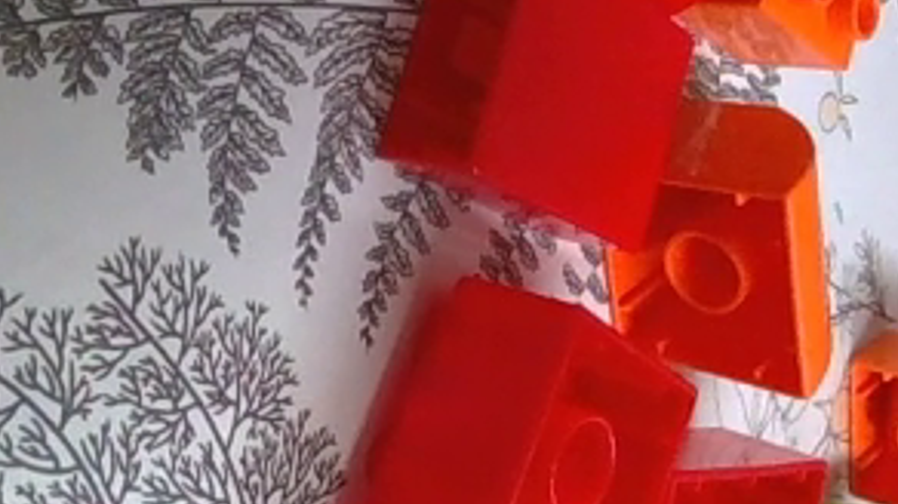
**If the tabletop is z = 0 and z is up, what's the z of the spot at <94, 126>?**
It's 0.0 cm up.

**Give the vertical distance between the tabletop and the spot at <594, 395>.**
It's 2.0 cm up.

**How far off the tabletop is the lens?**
The camera is at 10.4 cm.

